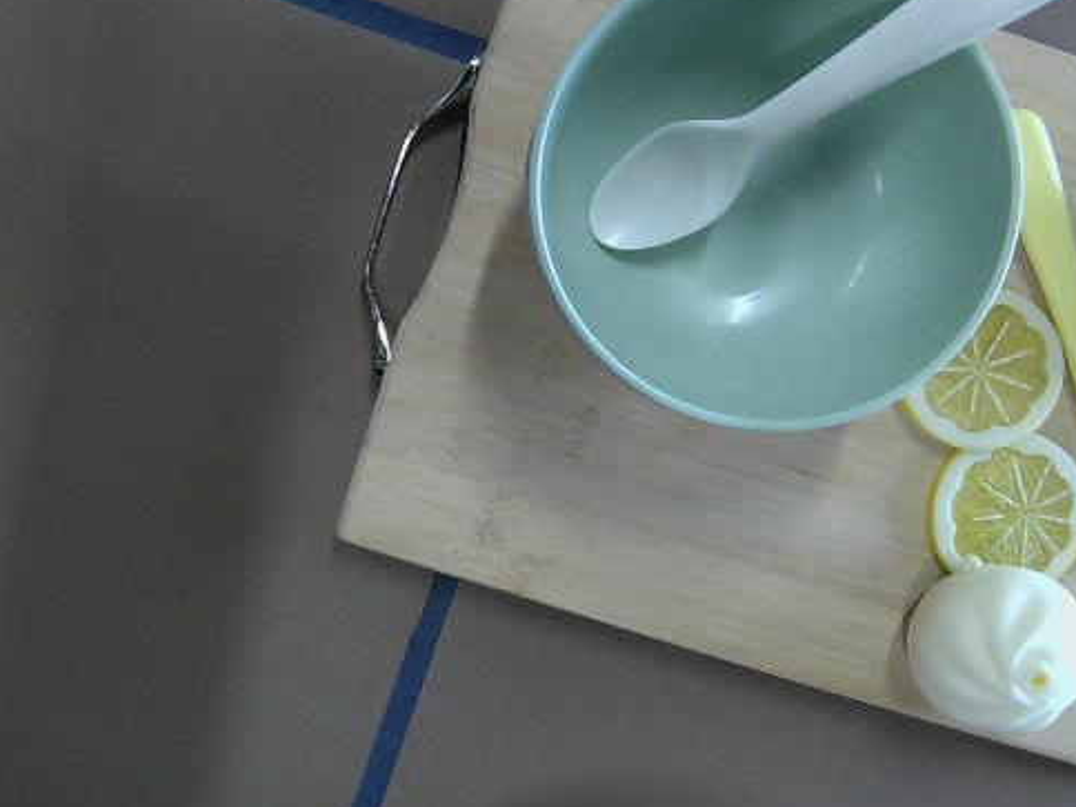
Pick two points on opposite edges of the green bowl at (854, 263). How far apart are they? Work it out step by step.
Real size ≈ 13.5 cm
Edges: (605, 17), (947, 359)
Size in pixels = sqrt((947 - 605)^2 + (359 - 17)^2) = 484 px
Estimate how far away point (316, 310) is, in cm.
36.3
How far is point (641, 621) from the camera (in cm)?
36.7
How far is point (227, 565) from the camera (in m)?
0.367
